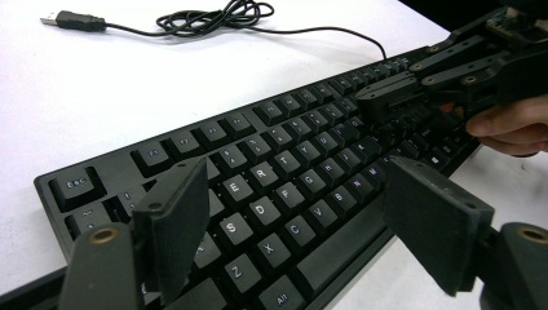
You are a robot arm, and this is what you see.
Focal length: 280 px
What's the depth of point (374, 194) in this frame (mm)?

183 mm

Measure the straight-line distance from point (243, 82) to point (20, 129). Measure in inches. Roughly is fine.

6 in

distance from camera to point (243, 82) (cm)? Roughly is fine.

25 cm

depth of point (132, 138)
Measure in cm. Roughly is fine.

18 cm

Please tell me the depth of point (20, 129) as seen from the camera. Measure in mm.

166 mm

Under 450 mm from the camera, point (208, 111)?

yes

